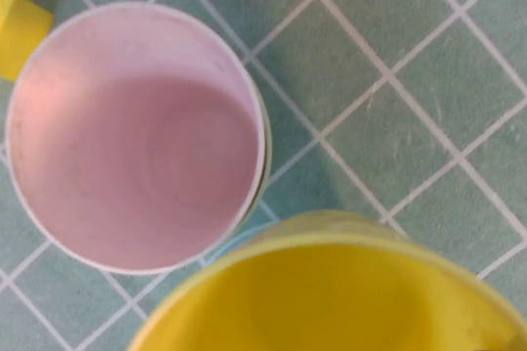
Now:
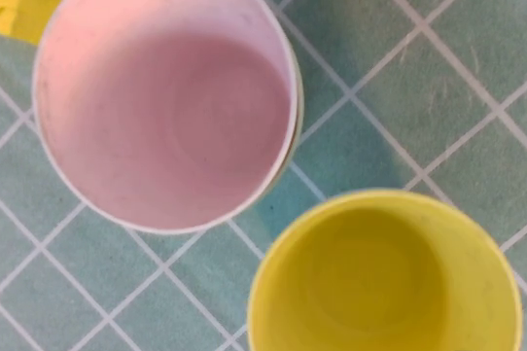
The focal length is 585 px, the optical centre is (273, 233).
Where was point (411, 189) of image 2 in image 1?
[378, 228]
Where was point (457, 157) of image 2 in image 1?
[421, 201]
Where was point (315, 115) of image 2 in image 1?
[285, 156]
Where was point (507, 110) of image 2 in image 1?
[467, 157]
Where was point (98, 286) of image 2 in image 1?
[65, 320]
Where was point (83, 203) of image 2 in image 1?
[49, 240]
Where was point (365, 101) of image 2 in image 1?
[333, 145]
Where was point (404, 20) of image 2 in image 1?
[371, 70]
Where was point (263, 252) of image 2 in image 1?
hidden
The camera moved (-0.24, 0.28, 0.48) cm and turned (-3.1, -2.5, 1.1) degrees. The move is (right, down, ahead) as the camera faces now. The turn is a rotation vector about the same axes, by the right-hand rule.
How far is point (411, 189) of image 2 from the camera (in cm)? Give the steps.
In image 1: (378, 228)
Lens distortion: small
With the camera's turn undone = (378, 228) rotated by (3.1, 2.5, -1.1) degrees = (404, 194)
Disparity in x = 404 - 411 = -7 px, too small to triangulate
Estimated depth ≈ 26.4 cm
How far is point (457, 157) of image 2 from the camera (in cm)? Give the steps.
In image 1: (421, 201)
Lens distortion: small
With the camera's turn undone = (421, 201) rotated by (3.1, 2.5, -1.1) degrees = (448, 165)
Disparity in x = 448 - 457 = -9 px, too small to triangulate
Estimated depth ≈ 26.3 cm
